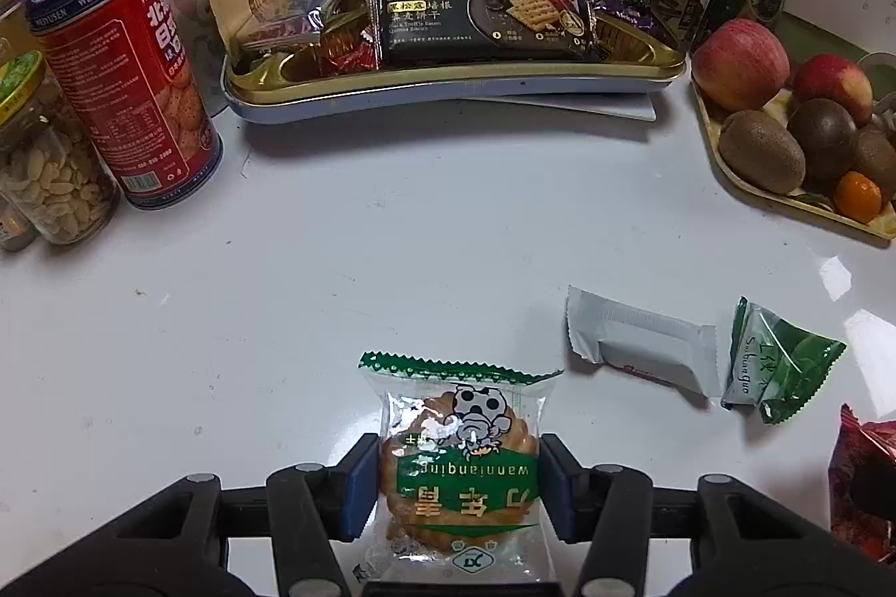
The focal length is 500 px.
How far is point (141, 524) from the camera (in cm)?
7.2
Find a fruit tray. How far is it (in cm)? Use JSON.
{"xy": [883, 226], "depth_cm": 28.9}
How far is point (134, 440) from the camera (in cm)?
20.3
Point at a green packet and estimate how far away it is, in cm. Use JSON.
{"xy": [779, 365], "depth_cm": 20.4}
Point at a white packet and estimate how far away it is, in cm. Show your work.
Location: (634, 341)
Opposite edges: (636, 373), (652, 312)
Span in pixels = sqrt((652 - 636)^2 + (373 - 312)^2) = 63 px
True span: about 2.9 cm
Distance from the camera = focal length * true span / span in pixels = 500 * 2.9 / 63 = 23.0 cm
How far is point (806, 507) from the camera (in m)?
0.204
